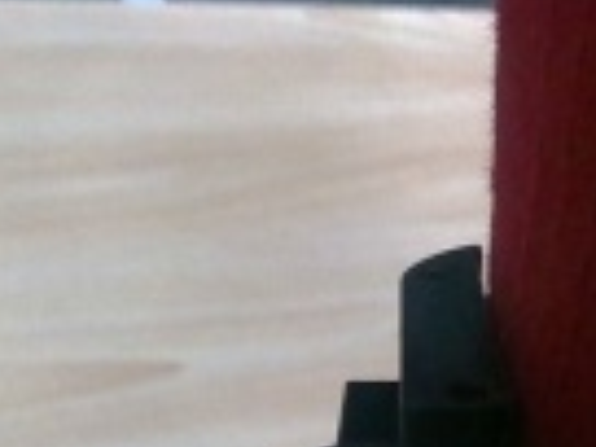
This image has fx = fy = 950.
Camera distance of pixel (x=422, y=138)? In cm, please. 35.5 centimetres.
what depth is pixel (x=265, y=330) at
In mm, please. 272 millimetres.
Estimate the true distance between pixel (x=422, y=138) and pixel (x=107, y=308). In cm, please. 14.1 centimetres.
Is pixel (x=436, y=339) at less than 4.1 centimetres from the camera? No.
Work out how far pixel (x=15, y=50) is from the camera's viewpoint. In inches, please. 14.2 inches.
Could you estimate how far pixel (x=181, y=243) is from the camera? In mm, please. 295 millimetres.
